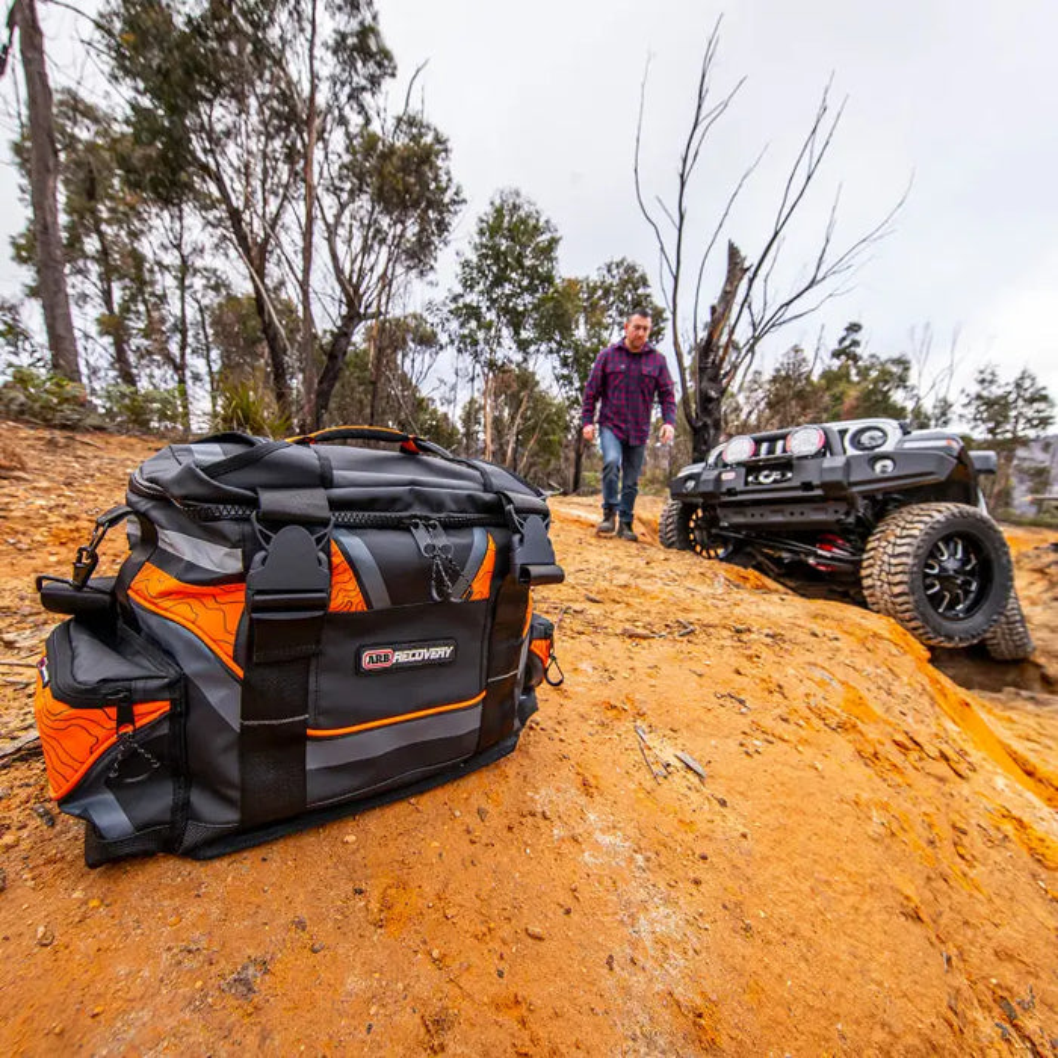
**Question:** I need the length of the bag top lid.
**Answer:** 394 millimeters

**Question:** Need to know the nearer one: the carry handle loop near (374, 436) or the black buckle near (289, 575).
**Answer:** The black buckle

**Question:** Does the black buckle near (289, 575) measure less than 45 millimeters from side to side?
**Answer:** No

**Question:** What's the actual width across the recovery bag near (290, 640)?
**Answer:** 505 millimeters

